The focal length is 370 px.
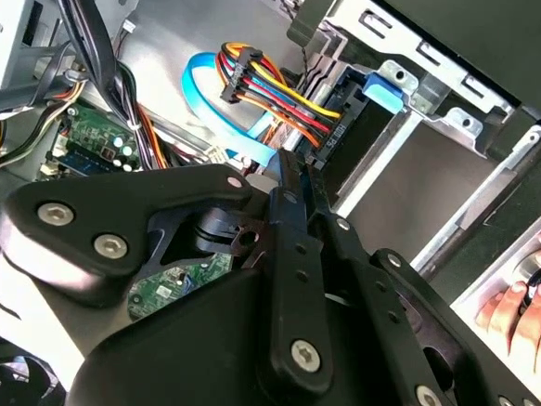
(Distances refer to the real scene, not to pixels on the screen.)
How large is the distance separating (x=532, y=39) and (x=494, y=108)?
0.026 m

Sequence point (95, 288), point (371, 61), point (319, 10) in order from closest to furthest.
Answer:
point (95, 288), point (319, 10), point (371, 61)

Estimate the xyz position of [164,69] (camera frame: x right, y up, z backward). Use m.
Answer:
(-0.086, 0.109, -0.296)

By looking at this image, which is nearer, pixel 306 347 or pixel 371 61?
pixel 306 347

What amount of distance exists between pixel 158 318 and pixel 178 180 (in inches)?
1.68

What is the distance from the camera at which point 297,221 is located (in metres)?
0.113

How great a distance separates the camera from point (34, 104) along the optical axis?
231 mm

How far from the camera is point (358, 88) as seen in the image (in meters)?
0.156

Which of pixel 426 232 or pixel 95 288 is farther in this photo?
pixel 426 232

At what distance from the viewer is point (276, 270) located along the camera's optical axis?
82mm

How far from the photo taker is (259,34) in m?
0.284

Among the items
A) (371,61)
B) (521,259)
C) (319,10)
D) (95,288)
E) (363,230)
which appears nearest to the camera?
(95,288)

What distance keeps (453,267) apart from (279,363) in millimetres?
132

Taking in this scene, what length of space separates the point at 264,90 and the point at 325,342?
0.117 m

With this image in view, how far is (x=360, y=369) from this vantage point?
0.246 feet

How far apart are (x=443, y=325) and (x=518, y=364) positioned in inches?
13.35

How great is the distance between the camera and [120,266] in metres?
0.067

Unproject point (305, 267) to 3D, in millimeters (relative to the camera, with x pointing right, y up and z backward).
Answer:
(8, -15, -87)

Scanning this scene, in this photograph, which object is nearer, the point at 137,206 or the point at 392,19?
the point at 137,206

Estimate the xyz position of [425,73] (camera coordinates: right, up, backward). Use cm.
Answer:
(6.3, 5.2, -14.8)

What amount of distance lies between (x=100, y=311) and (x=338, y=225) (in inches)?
3.12

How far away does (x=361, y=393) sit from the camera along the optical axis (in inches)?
2.75

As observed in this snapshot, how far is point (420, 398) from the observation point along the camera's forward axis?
0.213 ft
